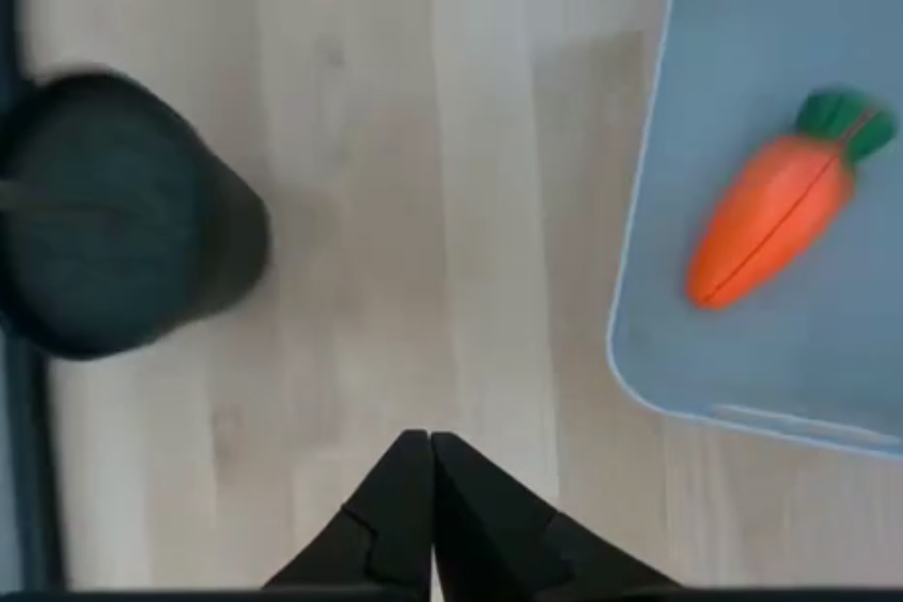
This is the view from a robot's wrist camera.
Q1. Pushing it toward the image centre, which direction does the tupperware go: left or right?
A1. Left

Q2. For the slowest grab of the black pot at x=111, y=214, should the gripper parked at the right or left edge of the picture be used?
A2. Right

Q3. If you stood in front of the camera looking at it, would the carrot be on your left?
A3. Yes

Q4. Going by the picture, should the tupperware be shifted right or left to make it more off-centre?
A4. Right

